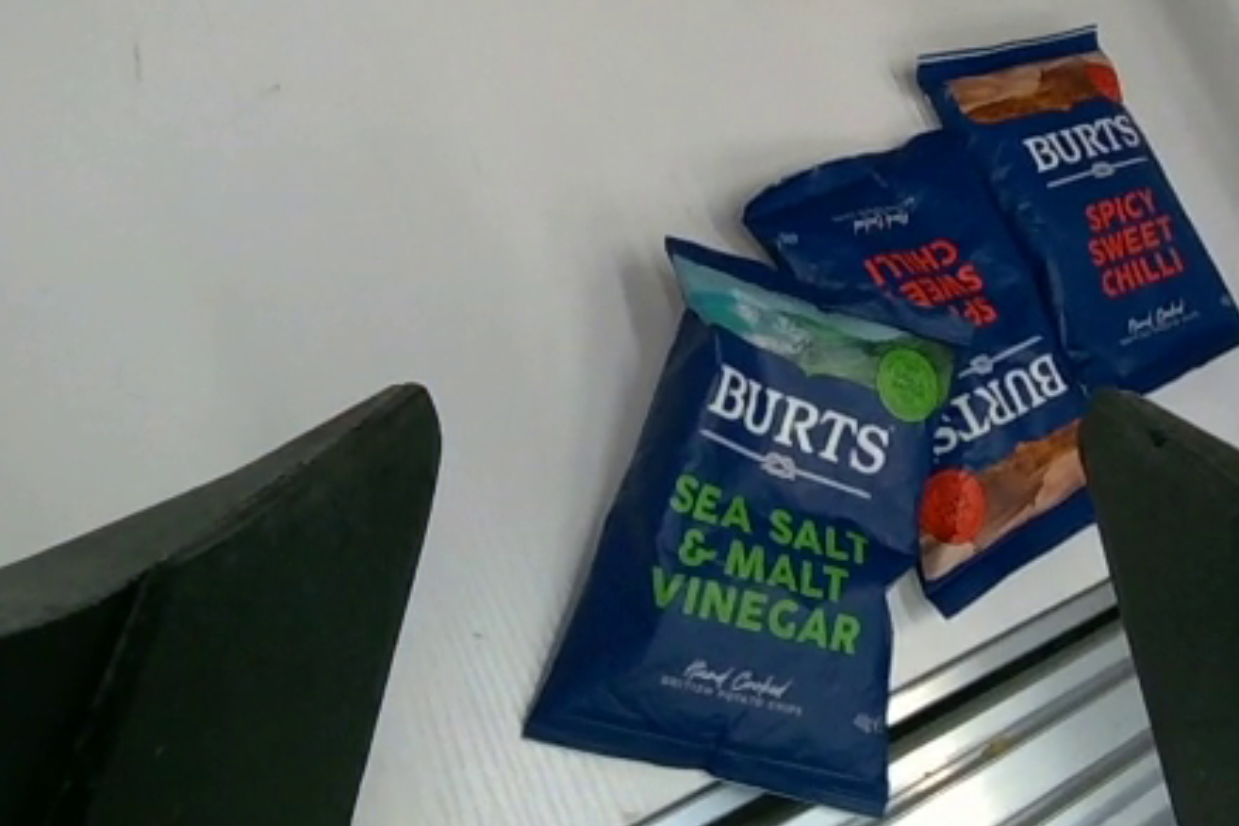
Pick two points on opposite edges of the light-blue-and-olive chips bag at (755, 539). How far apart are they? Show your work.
Physical size ~ 18.0 cm
Endpoints: (704, 768), (812, 291)
Apparent size = sqrt((812 - 704)**2 + (768 - 291)**2) = 489 px
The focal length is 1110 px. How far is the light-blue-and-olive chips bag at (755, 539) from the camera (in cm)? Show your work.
Distance = focal length * physical size / apparent size = 1110 * 18.0 / 489 = 40.9 cm
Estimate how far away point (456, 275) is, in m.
0.423
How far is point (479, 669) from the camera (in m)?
0.373
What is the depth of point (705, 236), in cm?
47.8
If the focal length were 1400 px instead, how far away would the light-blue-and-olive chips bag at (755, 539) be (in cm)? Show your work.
Distance = focal length * physical size / apparent size = 1400 * 18.0 / 489 = 51.5 cm
